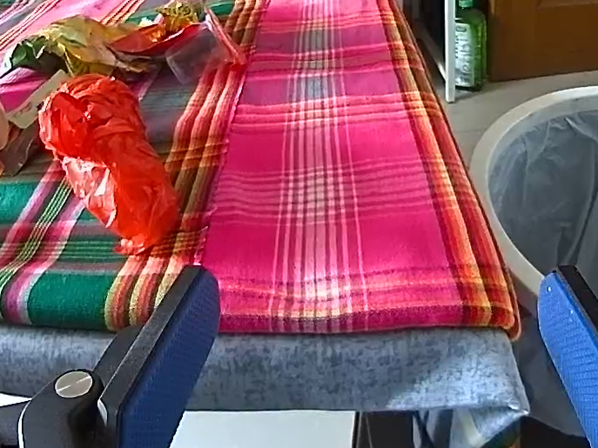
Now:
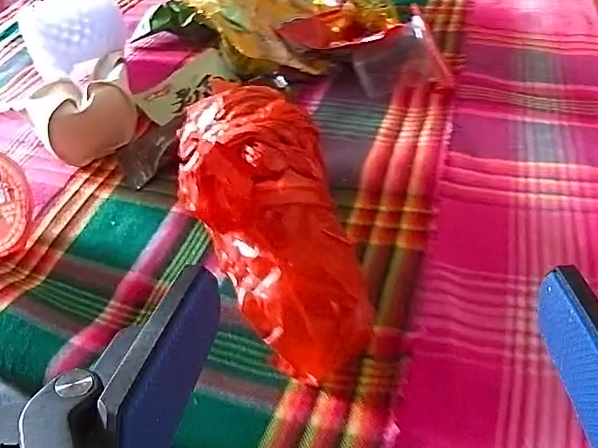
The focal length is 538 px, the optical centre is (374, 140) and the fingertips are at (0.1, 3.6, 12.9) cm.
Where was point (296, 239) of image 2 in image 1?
[118, 154]
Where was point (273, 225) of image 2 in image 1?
[103, 148]
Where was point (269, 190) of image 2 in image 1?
[99, 130]
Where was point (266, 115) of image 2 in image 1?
[96, 86]
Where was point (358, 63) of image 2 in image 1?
[169, 57]
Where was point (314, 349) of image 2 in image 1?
[138, 223]
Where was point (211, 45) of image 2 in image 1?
[59, 69]
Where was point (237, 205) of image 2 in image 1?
[77, 138]
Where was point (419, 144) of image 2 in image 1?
[217, 105]
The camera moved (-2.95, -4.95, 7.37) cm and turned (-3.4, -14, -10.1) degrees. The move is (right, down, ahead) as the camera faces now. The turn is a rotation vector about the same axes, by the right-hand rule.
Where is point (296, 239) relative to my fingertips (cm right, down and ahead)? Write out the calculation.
Same point in image 1: (118, 154)
Lens distortion: large, but it has little effect on this depth
With the camera's turn undone = (118, 154) rotated by (3.4, 14, 10.1) degrees = (268, 92)
Shift in y = 92 - 239 = -147 px
Pixels from centre = 92 - 140 = -48 px
Depth = (focal length * move down - pixels from centre * move ahead) / shift = (538 * (-4.95) - (-48) * 7.37) / (-147) = (-2663.1 - (-353.76)) / (-147) = -2309.34 / (-147) = 15.7 cm
Right of the camera = (x - centre x) * depth / focal length = (296 - 374) * 15.7 / 538 = -2.3 cm
Down from the camera = (y - centre y) * depth / focal length = (239 - 140) * 15.7 / 538 = 2.9 cm
Offset = (right, down, depth) - fingertips = (-2.3, 2.9, 15.7) - (0.1, 3.6, 12.9) = (-2.4, -0.7, 2.8) cm
Between the fingers? no
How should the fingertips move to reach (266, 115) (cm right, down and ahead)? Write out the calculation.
Same point in image 1: (96, 86)
Lens distortion: too large to triangulate
Depth by eye ≈ 18.3 cm
Right of the camera = (x - centre x) * depth / focal length = (266 - 374) * 18.3 / 538 = -3.7 cm
Down from the camera = (y - centre y) * depth / focal length = (115 - 140) * 18.3 / 538 = -0.9 cm
Offset = (right, down, depth) - fingertips = (-3.7, -0.9, 18.3) - (0.1, 3.6, 12.9) = (-3.8, -4.5, 5.4) cm
Between the fingers? no
